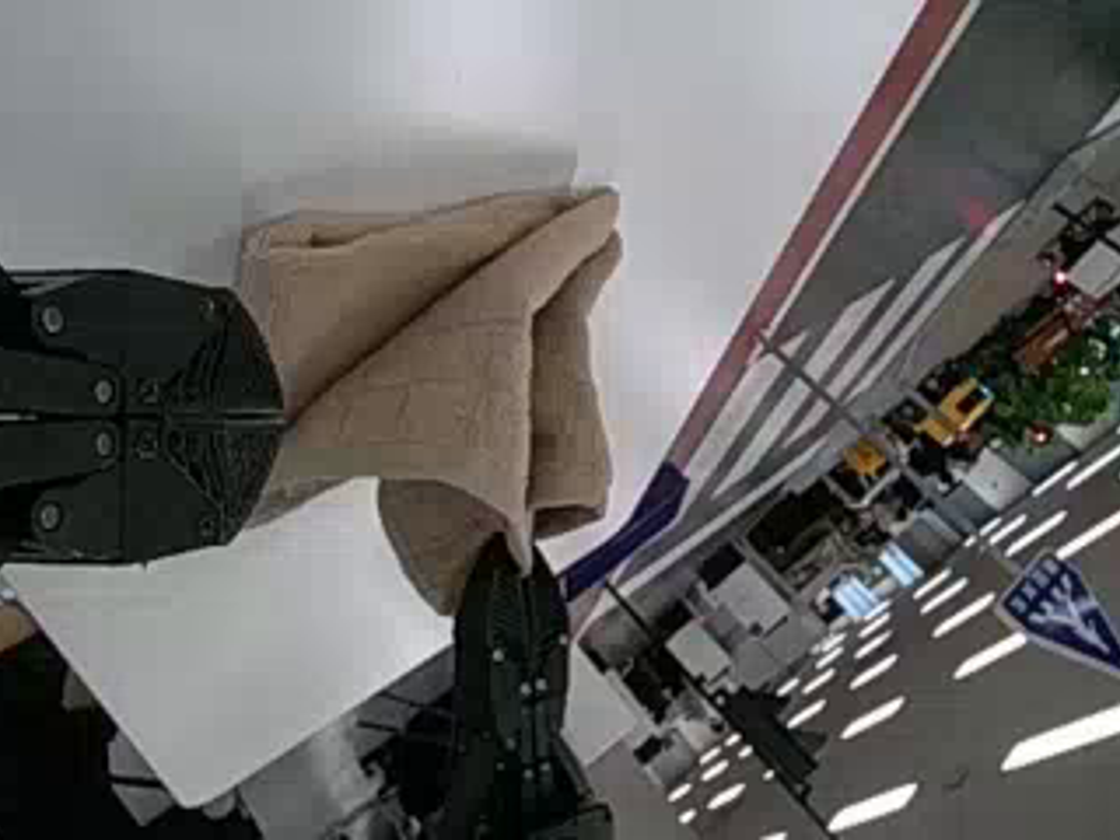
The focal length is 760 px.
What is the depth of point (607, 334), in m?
0.552
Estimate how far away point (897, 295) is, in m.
4.956
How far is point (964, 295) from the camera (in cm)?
652.0
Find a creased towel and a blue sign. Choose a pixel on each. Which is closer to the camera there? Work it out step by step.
Creased towel: at (418, 309), depth ≈ 33.6 cm
Blue sign: at (1048, 607), depth ≈ 290.3 cm
Compare the depths: 33.6 < 290.3
Closer to the camera: creased towel
